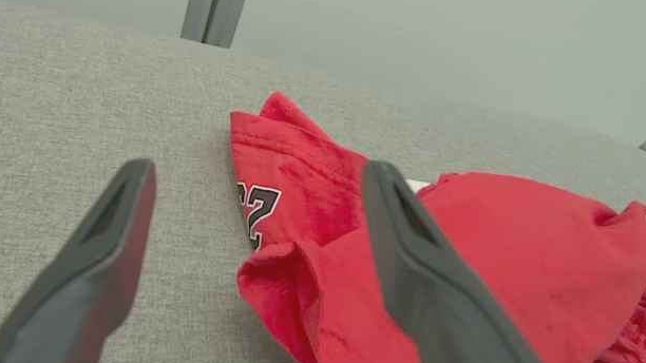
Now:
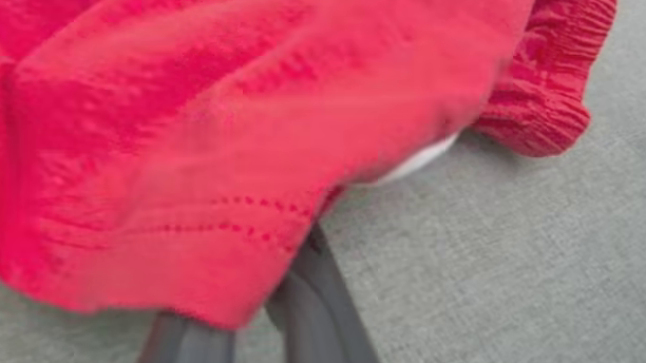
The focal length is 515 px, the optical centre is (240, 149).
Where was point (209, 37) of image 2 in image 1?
hidden
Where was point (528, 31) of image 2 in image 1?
[633, 303]
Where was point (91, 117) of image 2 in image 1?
[355, 294]
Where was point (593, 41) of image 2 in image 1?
out of view
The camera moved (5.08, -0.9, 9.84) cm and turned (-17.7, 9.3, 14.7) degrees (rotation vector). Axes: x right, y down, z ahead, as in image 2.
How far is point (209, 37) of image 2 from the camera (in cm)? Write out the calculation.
In image 1: hidden, so can't triangulate
Estimated depth: about 11.9 cm
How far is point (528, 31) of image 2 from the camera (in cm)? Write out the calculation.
In image 1: (633, 303)
Lens distortion: too large to triangulate
Estimated depth: about 19.6 cm
